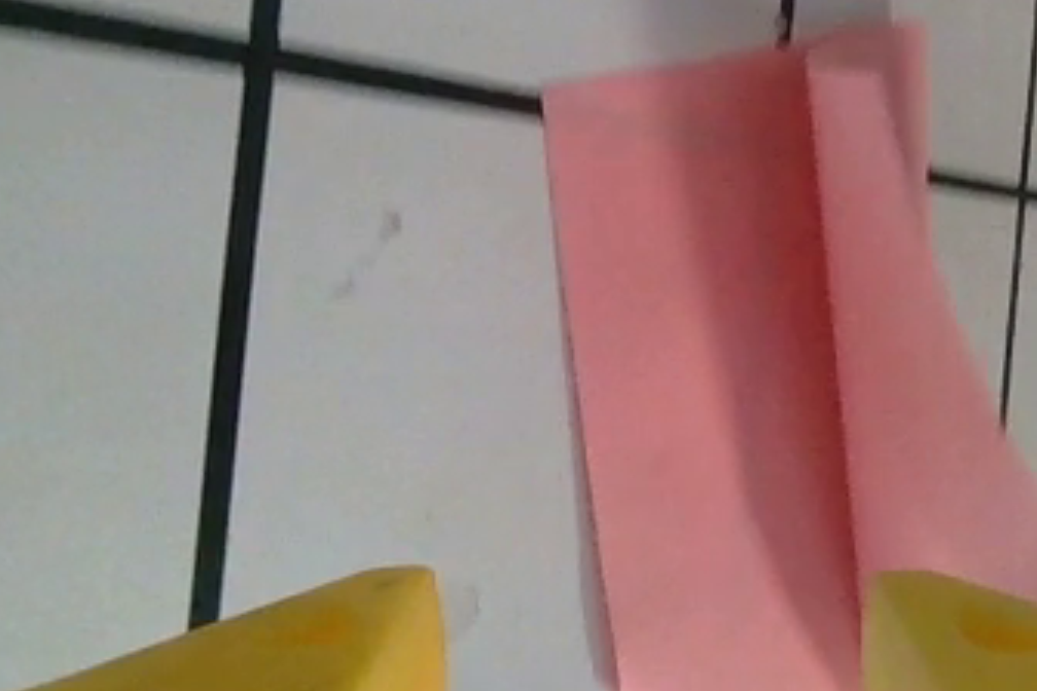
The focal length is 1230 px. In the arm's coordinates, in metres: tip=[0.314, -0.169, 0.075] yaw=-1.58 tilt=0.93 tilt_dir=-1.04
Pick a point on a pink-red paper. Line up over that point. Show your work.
Pink-red paper: at (791, 421)
Spot straight below the gripper: (205, 474)
Offset right in the picture ~ 0.114 m
Offset up in the picture ~ -0.013 m, after correcting for the viewing angle (in raw pixels, the point is above the landing spot)
Picture right, in the arm's axes = (cos(yaw), sin(yaw)) = (cos(-1.58), sin(-1.58)) = (-0.009, -1.000)
Picture up, in the arm's axes = (-sin(yaw), cos(yaw)) = (1.000, -0.009)
Move = offset right * picture right + offset up * picture up = 0.114 * (-0.009, -1.000) + (-0.013) * (1.000, -0.009) = (-0.014, -0.114) m
Goal = tip + move = (0.314, -0.169) + (-0.014, -0.114) = (0.300, -0.283) m
Length of the move = sqrt((-0.014)**2 + (-0.114)**2) = 0.115 m
Lined up already (within 0.02 m)? 0.115 >= 0.02, so no
